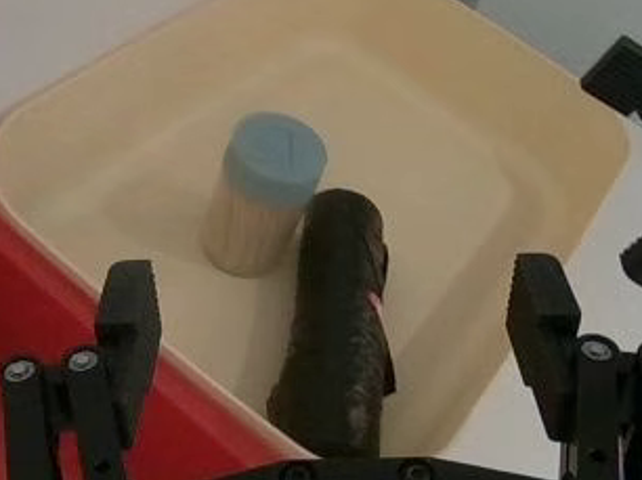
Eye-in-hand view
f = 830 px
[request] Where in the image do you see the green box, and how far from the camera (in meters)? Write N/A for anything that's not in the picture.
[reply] N/A
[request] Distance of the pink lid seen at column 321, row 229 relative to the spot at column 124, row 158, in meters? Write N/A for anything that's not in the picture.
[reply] N/A
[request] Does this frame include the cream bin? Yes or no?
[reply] yes
